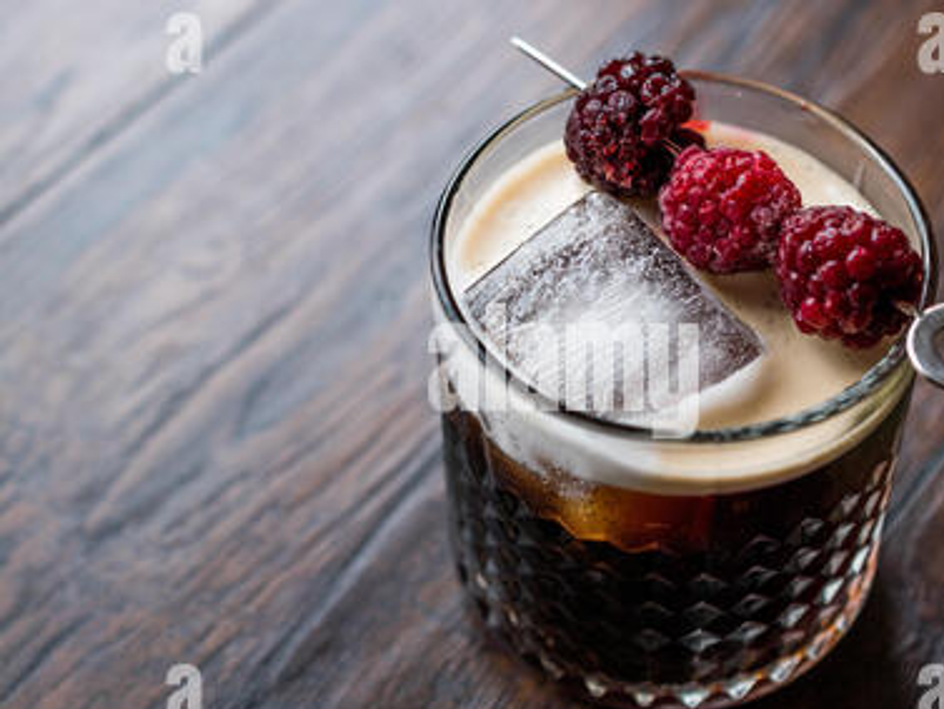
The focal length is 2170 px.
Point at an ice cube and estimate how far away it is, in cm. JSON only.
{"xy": [607, 316], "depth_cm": 37.2}
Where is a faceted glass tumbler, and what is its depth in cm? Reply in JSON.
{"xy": [687, 534], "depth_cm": 37.6}
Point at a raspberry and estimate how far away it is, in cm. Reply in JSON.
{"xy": [727, 209], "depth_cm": 37.1}
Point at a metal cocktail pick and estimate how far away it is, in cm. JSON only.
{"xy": [920, 316], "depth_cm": 35.8}
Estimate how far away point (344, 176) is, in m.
0.494
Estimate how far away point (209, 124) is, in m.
0.503
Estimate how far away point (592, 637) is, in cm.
41.0
